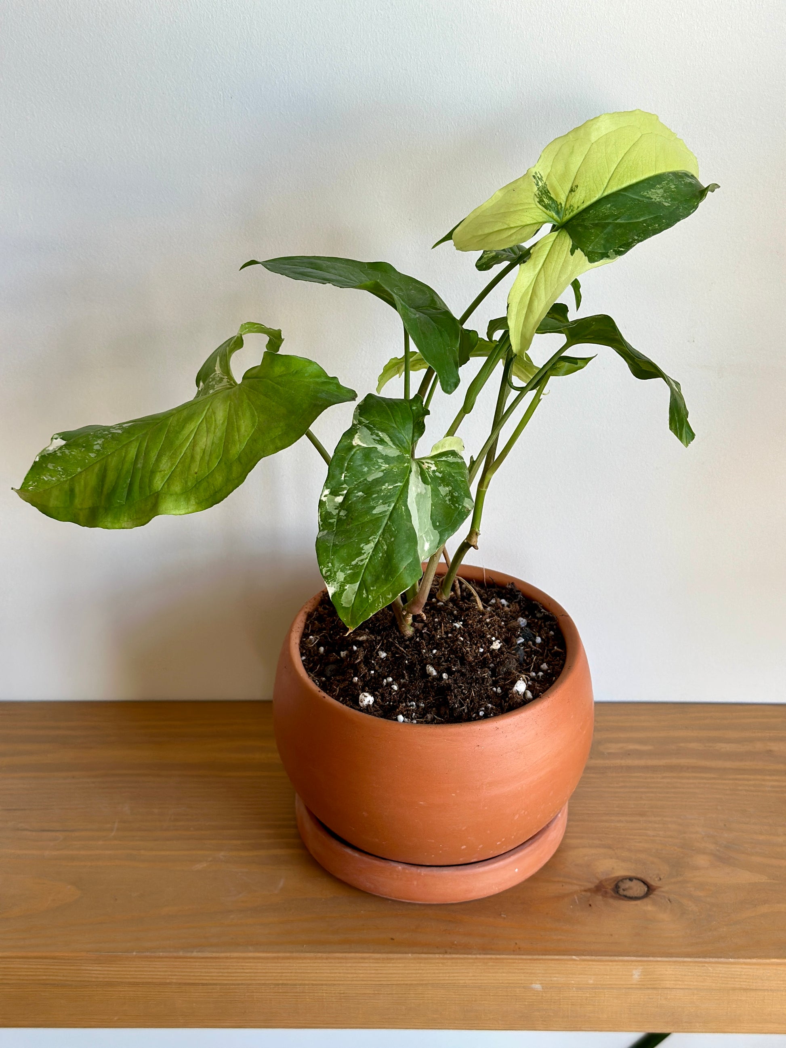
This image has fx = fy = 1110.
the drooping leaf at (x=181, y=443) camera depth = 469 mm
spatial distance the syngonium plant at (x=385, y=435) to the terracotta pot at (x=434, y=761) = 162 mm
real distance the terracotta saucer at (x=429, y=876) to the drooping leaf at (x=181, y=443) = 256 mm
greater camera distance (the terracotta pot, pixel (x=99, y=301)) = pixel (x=99, y=301)
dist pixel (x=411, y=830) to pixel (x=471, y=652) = 97 mm
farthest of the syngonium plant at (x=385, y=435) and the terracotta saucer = the terracotta saucer
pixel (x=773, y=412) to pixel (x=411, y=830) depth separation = 139 mm
